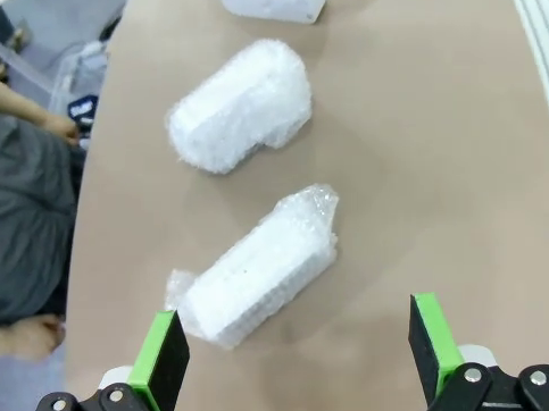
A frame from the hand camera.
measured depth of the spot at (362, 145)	0.44 m.
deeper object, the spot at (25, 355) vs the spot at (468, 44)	The spot at (25, 355).
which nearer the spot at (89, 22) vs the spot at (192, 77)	The spot at (192, 77).
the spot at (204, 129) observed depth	0.40 m.
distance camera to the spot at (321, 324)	0.40 m.
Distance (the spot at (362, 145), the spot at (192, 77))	0.25 m.
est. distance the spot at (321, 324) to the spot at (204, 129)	0.23 m.
